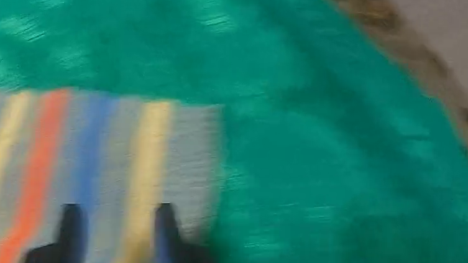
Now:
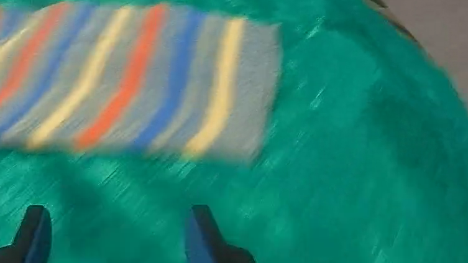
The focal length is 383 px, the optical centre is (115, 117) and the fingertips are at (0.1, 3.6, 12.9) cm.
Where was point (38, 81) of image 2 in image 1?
out of view
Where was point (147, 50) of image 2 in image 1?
[46, 160]
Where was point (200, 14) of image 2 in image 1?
[109, 104]
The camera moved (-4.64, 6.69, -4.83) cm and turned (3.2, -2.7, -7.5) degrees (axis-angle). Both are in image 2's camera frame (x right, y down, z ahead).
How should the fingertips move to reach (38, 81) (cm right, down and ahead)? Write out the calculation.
Match in image 1: out of view, so can't triangulate
Depth ~ 23.6 cm
Right of the camera = (x - centre x) * depth / focal length = (38 - 115) * 23.6 / 383 = -4.7 cm
Down from the camera = (y - centre y) * depth / focal length = (81 - 117) * 23.6 / 383 = -2.2 cm
From the fingertips = (right, down, depth) - fingertips = (-4.7, -2.2, 23.6) - (0.1, 3.6, 12.9) = (-4.8, -5.8, 10.7) cm
Between the fingers? no
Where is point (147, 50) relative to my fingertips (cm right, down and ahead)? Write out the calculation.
Match in image 1: (46, 160)
Lens distortion: small
With the camera's turn undone = (46, 160) rotated by (-3.2, 2.7, 7.5) degrees = (58, 173)
Shift in y = 173 - 50 = 123 px
Pixels from centre = 173 - 117 = 56 px
Depth = (focal length * move down - pixels from centre * move ahead) / shift = (383 * 6.69 - 56 * (-4.83)) / 123 = (2562.27 - (-270.48)) / 123 = 2832.75 / 123 = 23.0 cm
Right of the camera = (x - centre x) * depth / focal length = (147 - 115) * 23.0 / 383 = 1.9 cm
Down from the camera = (y - centre y) * depth / focal length = (50 - 117) * 23.0 / 383 = -4.0 cm
From the fingertips = (right, down, depth) - fingertips = (1.9, -4.0, 23.0) - (0.1, 3.6, 12.9) = (1.8, -7.6, 10.1) cm
Between the fingers? no
